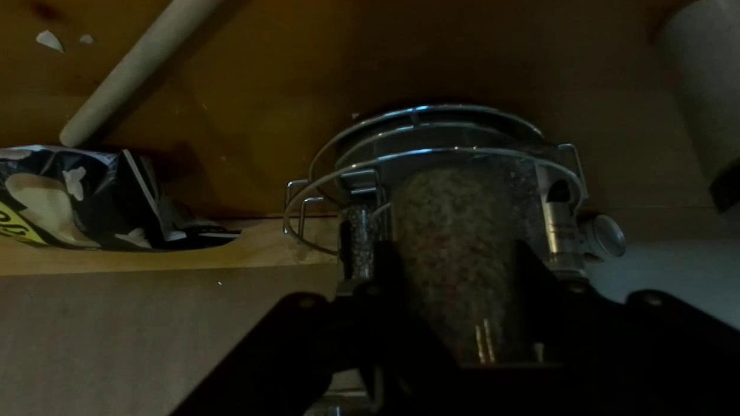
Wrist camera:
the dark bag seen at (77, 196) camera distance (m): 0.226
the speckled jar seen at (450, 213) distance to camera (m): 0.153
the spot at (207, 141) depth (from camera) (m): 0.266
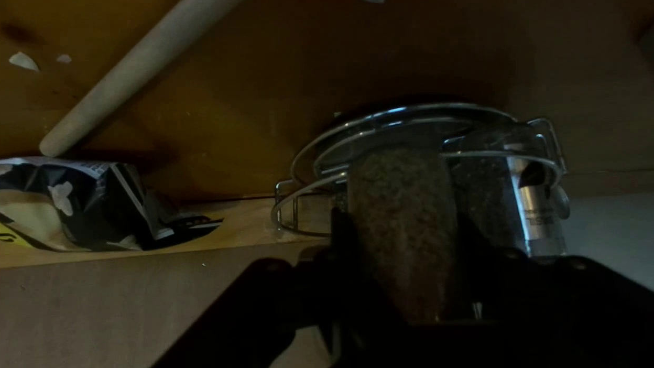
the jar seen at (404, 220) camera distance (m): 0.142
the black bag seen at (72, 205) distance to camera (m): 0.195
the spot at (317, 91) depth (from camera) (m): 0.198
